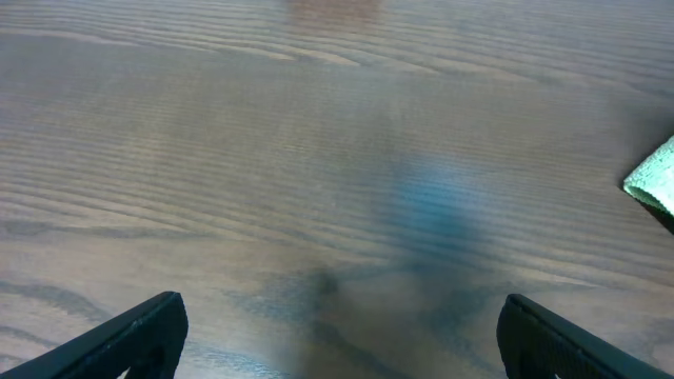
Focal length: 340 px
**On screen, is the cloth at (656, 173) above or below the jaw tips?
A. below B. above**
B. above

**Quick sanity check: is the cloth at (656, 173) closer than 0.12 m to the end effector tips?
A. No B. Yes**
A. No

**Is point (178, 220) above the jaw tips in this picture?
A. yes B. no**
A. yes

